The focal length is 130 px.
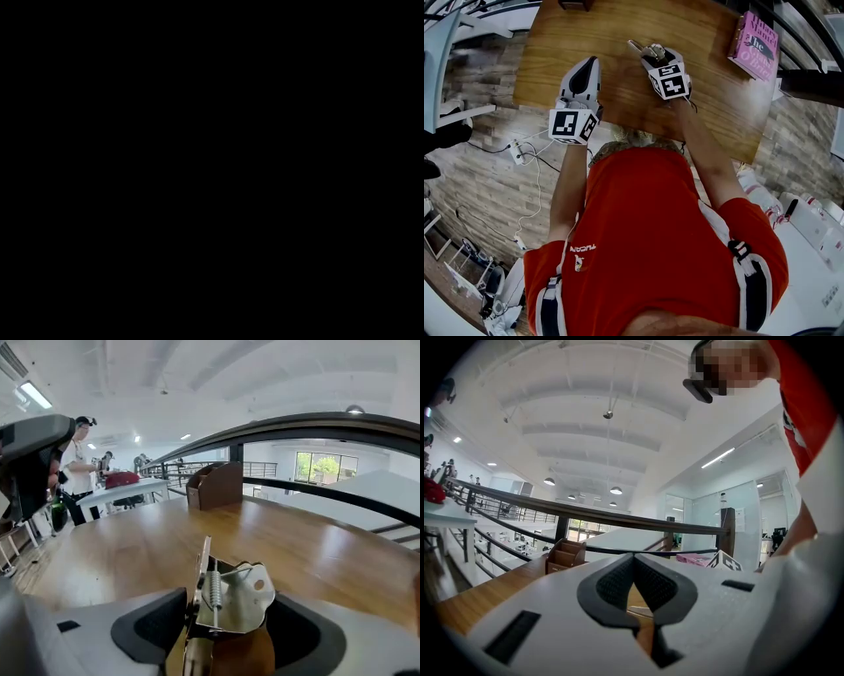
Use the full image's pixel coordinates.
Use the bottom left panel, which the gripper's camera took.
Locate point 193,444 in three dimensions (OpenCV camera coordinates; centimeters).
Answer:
(-12.2, -45.1, 89.8)

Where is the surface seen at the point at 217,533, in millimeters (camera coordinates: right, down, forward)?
(15, 48, 246)

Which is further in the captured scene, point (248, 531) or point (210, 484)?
point (210, 484)

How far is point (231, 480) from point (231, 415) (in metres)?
5.488

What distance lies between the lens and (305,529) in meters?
0.225

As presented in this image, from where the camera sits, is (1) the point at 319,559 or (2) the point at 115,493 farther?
(2) the point at 115,493

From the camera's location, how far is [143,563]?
0.570 ft

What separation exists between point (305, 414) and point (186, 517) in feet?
1.535

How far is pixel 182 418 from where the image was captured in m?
3.917

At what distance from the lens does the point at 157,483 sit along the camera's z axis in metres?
1.232

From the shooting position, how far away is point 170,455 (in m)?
1.347

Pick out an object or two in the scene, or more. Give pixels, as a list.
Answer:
- clip [234, 597]

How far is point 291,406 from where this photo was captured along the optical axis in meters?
3.752

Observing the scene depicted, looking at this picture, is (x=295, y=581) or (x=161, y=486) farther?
(x=161, y=486)

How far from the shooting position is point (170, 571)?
156mm

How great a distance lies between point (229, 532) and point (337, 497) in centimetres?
37.0

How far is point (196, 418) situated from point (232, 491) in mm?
4766

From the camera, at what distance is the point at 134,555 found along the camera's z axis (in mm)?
191
